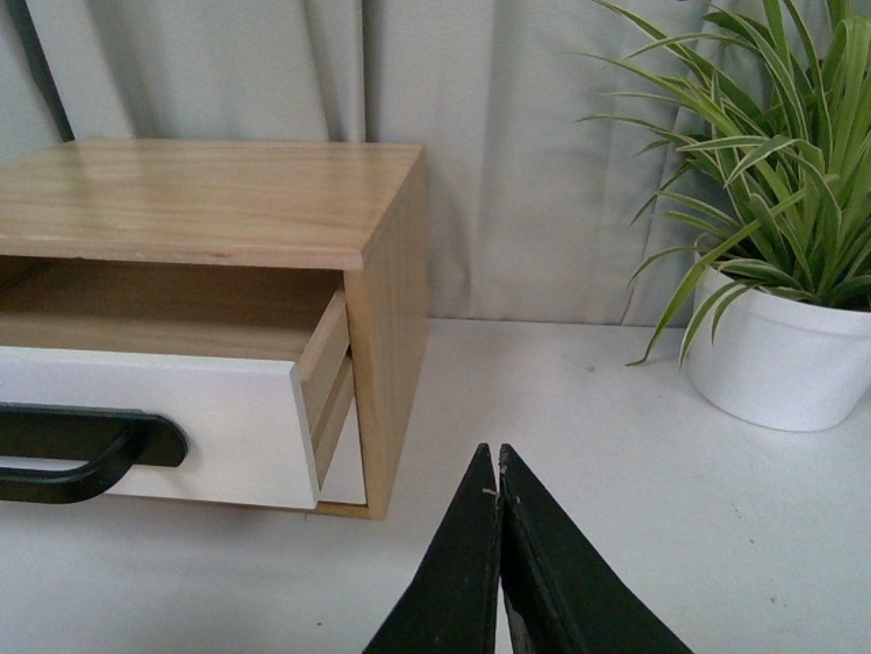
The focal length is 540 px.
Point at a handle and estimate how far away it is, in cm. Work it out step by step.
Pixel: (82, 450)
Endpoints: (90, 499), (94, 409)
Size in pixels = √((94 - 90)² + (499 - 409)²) = 90 px
Physical size ≈ 3.7 cm
Distance = focal length · physical size / size in pixels = 540 · 3.7 / 90 = 22.2 cm
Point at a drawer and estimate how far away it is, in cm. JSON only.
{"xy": [232, 424], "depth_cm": 22.8}
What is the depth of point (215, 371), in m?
0.215
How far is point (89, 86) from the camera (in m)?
0.521
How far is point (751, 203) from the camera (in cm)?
40.7
